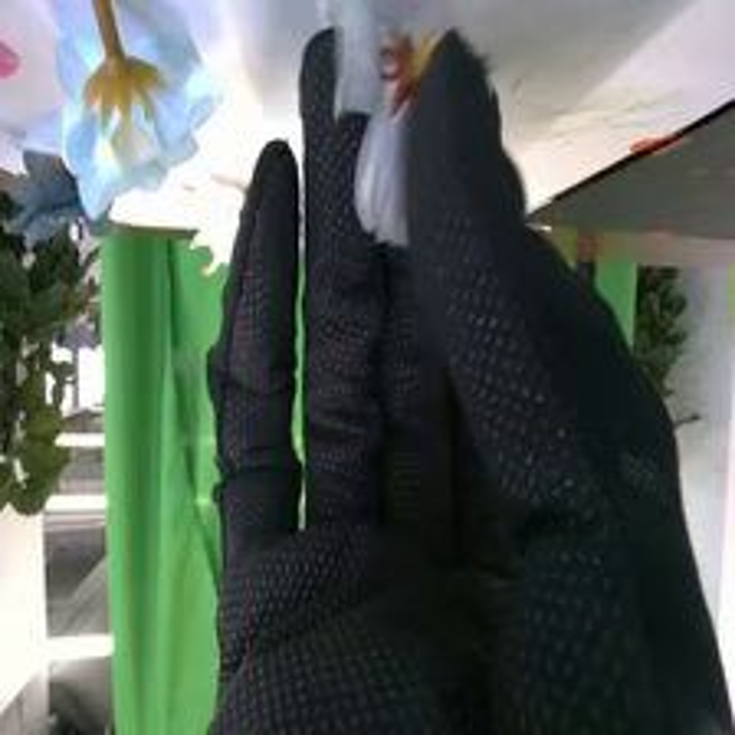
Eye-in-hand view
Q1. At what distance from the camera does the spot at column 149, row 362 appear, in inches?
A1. 51.7

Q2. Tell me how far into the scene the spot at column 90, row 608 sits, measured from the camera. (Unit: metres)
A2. 2.470

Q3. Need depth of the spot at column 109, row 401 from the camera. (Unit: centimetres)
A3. 125.3

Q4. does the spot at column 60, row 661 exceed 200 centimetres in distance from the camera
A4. yes

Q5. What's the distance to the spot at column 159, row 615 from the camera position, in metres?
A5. 1.288

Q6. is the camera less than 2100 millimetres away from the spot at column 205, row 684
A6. yes

